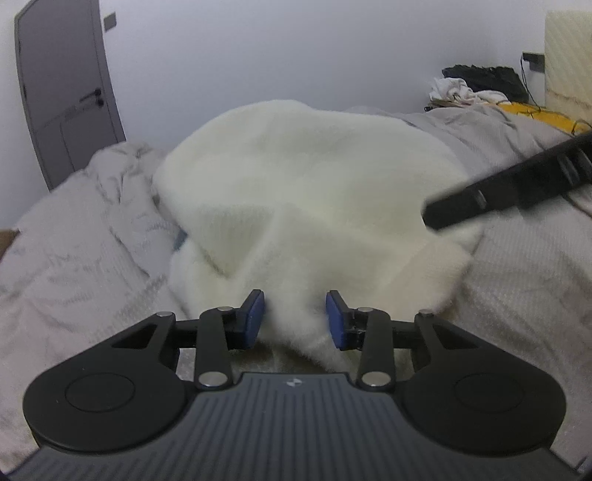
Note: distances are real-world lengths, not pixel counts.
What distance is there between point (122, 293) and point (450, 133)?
0.692 m

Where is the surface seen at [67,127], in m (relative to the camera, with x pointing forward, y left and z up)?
(1.122, 1.337, 0.641)

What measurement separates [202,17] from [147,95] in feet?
1.507

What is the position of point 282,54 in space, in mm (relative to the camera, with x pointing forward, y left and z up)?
(1019, 59, 783)

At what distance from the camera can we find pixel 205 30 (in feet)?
3.086

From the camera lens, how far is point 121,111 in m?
1.119

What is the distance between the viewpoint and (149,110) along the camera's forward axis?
1.133m

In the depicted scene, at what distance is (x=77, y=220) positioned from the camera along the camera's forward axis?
449 millimetres

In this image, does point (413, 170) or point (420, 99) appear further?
point (420, 99)

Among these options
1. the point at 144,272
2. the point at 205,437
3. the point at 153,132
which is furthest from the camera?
the point at 153,132

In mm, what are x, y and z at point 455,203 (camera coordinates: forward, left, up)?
(109, -70, 15)

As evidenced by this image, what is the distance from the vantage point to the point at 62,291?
276mm

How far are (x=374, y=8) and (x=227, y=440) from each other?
1.372 meters

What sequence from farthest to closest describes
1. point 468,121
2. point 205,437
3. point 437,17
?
1. point 437,17
2. point 468,121
3. point 205,437

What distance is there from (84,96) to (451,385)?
174.2 cm

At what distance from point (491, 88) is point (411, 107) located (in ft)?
1.322

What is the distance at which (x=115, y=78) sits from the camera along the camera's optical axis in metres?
1.020

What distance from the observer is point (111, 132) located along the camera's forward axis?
3.849 ft

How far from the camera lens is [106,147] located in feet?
3.975

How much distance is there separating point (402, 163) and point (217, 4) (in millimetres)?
1187

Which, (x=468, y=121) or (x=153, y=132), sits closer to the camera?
(x=468, y=121)

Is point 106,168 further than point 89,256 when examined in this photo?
Yes

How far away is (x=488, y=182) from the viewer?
3.80 inches
